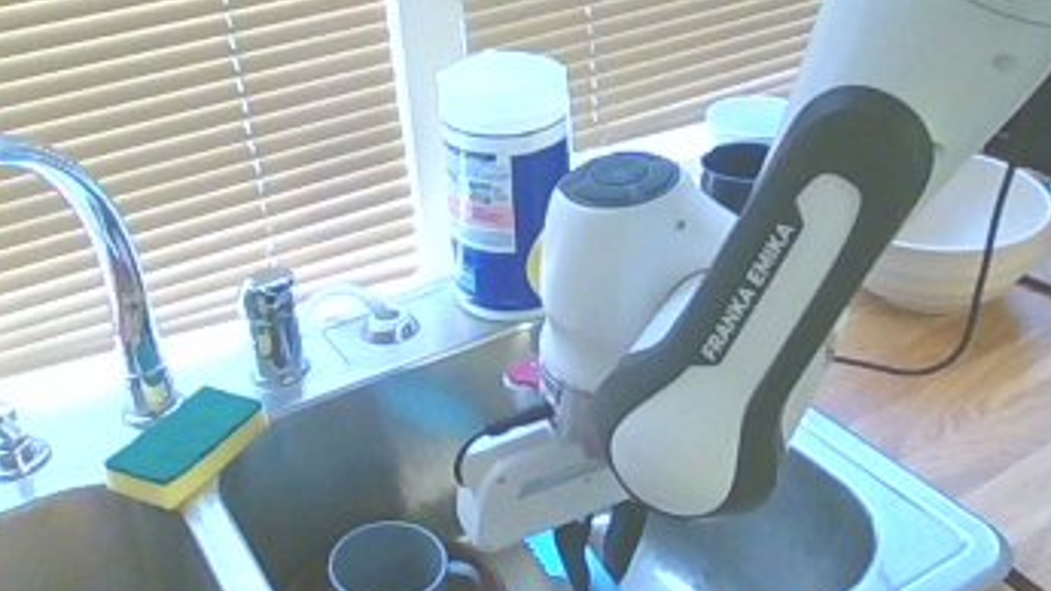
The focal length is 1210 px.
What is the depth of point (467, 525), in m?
0.747
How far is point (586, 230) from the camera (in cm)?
65.7
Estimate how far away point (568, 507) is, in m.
0.767
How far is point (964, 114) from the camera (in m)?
0.494
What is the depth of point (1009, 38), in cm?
48.1
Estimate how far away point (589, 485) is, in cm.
76.7
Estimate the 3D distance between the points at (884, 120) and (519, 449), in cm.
34.6
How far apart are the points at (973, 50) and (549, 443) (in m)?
0.374
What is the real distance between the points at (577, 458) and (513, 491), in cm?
4.5
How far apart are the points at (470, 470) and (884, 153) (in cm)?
35.8
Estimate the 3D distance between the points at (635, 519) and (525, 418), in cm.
14.6
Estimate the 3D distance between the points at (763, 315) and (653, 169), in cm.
15.3
